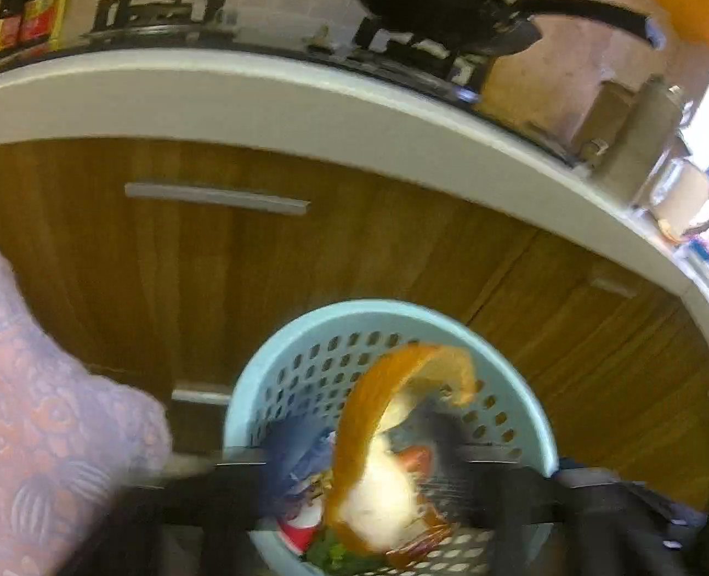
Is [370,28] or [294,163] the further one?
[370,28]

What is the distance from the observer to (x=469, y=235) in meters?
0.296

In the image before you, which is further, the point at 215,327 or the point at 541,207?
the point at 215,327

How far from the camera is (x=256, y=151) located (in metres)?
0.214

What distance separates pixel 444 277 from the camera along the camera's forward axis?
0.335m

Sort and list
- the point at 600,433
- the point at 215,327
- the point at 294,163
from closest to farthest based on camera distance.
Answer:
the point at 294,163 → the point at 215,327 → the point at 600,433

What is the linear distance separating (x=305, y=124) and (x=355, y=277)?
0.159m

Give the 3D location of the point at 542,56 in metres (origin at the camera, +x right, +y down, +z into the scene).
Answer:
(0.445, -0.574, 0.579)

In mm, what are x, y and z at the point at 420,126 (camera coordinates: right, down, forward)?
(43, -107, 202)

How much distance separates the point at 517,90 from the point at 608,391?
0.734 metres

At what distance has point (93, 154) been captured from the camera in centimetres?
18.1

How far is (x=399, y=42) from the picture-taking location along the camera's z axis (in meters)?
0.403

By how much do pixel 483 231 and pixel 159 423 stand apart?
1.062 ft

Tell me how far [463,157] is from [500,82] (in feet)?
2.032

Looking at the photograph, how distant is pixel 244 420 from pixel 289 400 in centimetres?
12.2

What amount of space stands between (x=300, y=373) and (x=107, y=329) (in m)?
0.248

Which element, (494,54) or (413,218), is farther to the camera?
(494,54)

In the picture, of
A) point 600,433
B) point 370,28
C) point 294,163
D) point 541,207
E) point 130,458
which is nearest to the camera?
point 130,458

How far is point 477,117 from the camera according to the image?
0.283m

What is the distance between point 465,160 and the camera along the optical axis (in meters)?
0.223

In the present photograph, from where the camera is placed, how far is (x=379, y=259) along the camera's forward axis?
307 mm

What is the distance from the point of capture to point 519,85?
2.076 feet

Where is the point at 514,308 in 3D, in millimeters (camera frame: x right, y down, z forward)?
(201, 23, 389)
